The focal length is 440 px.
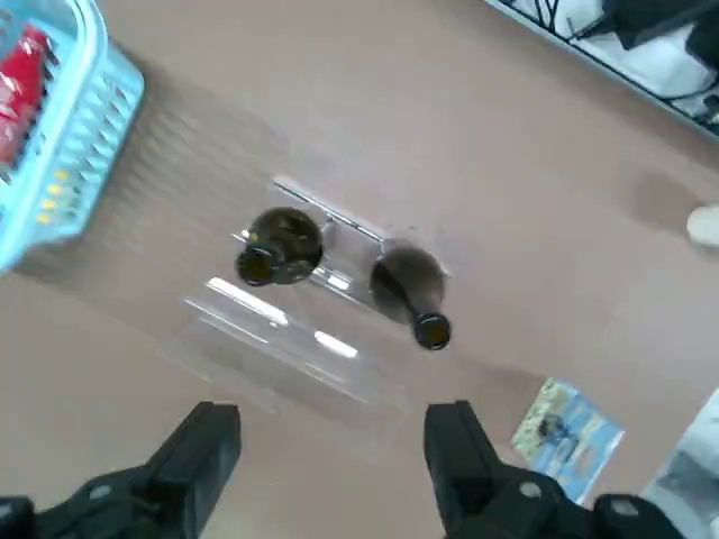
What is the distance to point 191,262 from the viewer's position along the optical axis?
24.59 inches

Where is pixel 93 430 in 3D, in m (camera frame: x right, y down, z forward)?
(-0.410, 0.239, 0.656)

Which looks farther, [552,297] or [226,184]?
[552,297]

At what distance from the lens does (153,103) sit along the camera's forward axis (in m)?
0.592

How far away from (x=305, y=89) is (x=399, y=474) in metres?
0.594

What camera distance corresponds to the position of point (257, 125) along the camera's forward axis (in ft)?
1.972

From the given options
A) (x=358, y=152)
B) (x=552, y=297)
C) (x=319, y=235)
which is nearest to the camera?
(x=319, y=235)

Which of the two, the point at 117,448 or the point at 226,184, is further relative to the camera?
the point at 117,448

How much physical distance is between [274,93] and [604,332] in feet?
1.972

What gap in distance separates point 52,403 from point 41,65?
0.478m

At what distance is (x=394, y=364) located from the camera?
65.7cm

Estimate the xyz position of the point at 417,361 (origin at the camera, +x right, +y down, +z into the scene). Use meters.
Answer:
(0.082, 0.131, 0.658)

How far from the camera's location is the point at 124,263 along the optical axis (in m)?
0.622

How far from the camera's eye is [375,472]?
68.1 cm

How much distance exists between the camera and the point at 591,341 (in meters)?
0.663

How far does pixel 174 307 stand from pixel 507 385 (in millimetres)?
514

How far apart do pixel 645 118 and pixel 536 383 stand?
1.375 ft

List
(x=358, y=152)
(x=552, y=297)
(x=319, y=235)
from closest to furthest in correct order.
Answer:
(x=319, y=235), (x=358, y=152), (x=552, y=297)

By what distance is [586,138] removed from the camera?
24.35 inches

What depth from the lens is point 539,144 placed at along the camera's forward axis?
0.618 meters

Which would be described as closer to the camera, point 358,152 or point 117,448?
point 358,152

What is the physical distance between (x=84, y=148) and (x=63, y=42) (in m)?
0.184

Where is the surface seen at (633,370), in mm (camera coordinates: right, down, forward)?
(421, 150, 671)
